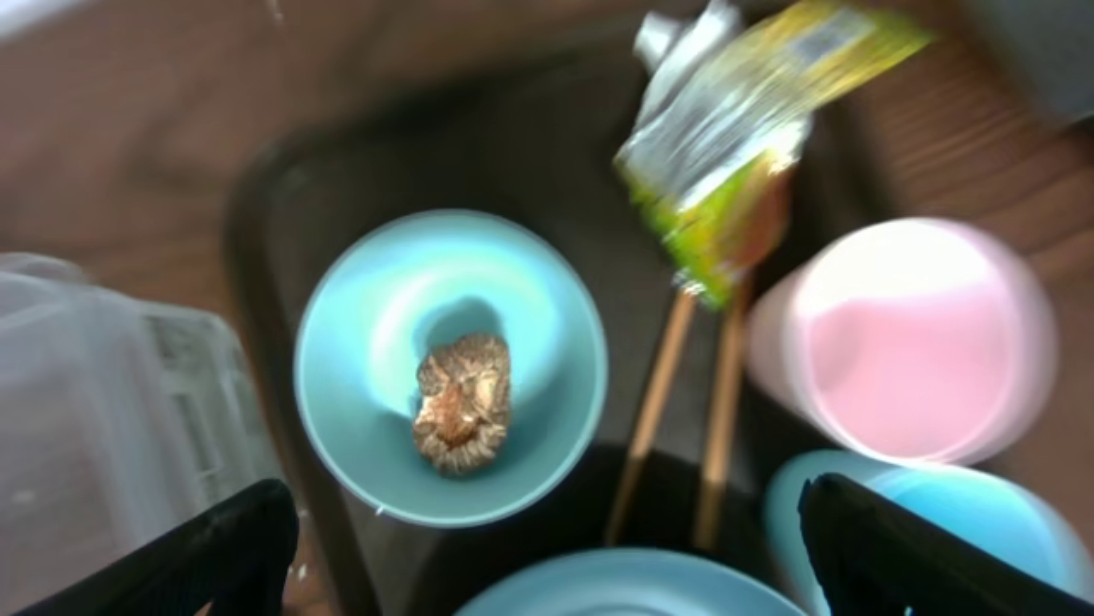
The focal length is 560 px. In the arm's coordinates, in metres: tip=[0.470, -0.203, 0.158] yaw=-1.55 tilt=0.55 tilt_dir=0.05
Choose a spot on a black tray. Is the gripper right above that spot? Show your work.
Black tray: at (499, 144)
Going straight down, the gripper lands at: (553, 419)
Offset right in the image ≈ -0.027 m
Offset up in the image ≈ 0.130 m
Image right, in the arm's axes = (cos(yaw), sin(yaw)) = (cos(-1.55), sin(-1.55)) = (0.021, -1.000)
Image up, in the arm's axes = (-sin(yaw), cos(yaw)) = (1.000, 0.021)
Move = offset right × image right + offset up × image up = -0.027 × (0.021, -1.000) + 0.130 × (1.000, 0.021) = (0.129, 0.030) m
Goal = tip + move = (0.470, -0.203) + (0.129, 0.030) = (0.599, -0.173) m
Length of the move = √(0.129² + 0.030²) = 0.132 m
Lined up (within 0.02 m)? 0.132 ≥ 0.02, so no
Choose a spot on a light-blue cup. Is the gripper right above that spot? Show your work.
Light-blue cup: at (963, 498)
Going straight down, the gripper lands at: (553, 419)
Offset right in the image ≈ 0.131 m
Offset up in the image ≈ -0.018 m
Image right, in the arm's axes = (cos(yaw), sin(yaw)) = (cos(-1.55), sin(-1.55)) = (0.021, -1.000)
Image up, in the arm's axes = (-sin(yaw), cos(yaw)) = (1.000, 0.021)
Move = offset right × image right + offset up × image up = 0.131 × (0.021, -1.000) + (-0.018) × (1.000, 0.021) = (-0.015, -0.131) m
Goal = tip + move = (0.470, -0.203) + (-0.015, -0.131) = (0.455, -0.334) m
Length of the move = √((-0.015)² + (-0.131)²) = 0.132 m
Lined up (within 0.02 m)? 0.132 ≥ 0.02, so no
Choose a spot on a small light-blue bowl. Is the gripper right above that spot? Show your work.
Small light-blue bowl: at (450, 274)
Going straight down, the gripper lands at: (553, 419)
Offset right in the image ≈ -0.049 m
Offset up in the image ≈ 0.064 m
Image right, in the arm's axes = (cos(yaw), sin(yaw)) = (cos(-1.55), sin(-1.55)) = (0.021, -1.000)
Image up, in the arm's axes = (-sin(yaw), cos(yaw)) = (1.000, 0.021)
Move = offset right × image right + offset up × image up = -0.049 × (0.021, -1.000) + 0.064 × (1.000, 0.021) = (0.063, 0.050) m
Goal = tip + move = (0.470, -0.203) + (0.063, 0.050) = (0.533, -0.153) m
Length of the move = √(0.063² + 0.050²) = 0.080 m
Lined up (within 0.02 m)? 0.080 ≥ 0.02, so no
